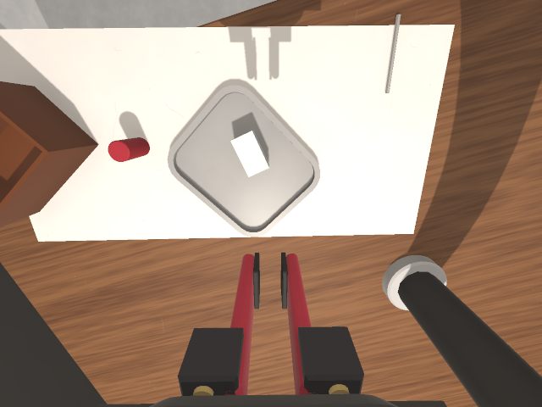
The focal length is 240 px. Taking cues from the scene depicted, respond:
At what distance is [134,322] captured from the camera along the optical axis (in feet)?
1.328

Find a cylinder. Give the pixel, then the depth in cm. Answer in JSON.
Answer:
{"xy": [128, 148], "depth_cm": 26.3}

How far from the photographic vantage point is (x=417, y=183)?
333mm

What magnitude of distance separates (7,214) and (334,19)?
1.405ft

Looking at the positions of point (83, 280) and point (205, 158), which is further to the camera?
point (83, 280)

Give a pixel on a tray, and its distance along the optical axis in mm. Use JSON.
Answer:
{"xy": [223, 172], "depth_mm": 321}

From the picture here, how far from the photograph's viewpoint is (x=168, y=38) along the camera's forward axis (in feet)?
0.895

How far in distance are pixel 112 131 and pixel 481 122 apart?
46.9cm

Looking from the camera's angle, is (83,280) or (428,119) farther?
(83,280)

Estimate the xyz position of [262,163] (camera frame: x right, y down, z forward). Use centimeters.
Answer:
(-1.0, -4.7, 28.5)

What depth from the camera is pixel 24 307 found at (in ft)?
1.556

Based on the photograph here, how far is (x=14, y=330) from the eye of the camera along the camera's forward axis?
0.450 metres

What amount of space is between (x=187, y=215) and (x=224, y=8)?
0.817m

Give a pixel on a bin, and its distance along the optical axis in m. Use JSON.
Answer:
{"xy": [19, 153], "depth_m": 0.308}

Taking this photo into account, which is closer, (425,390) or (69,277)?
(69,277)

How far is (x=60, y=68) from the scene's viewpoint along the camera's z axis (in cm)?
28.1

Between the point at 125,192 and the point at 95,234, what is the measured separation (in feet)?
0.274

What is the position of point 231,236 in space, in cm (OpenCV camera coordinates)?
(-5.8, 4.8, 35.5)

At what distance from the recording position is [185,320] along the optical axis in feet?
1.330

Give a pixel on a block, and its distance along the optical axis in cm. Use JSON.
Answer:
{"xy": [251, 153], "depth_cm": 28.1}

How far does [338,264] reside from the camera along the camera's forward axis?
0.375 m
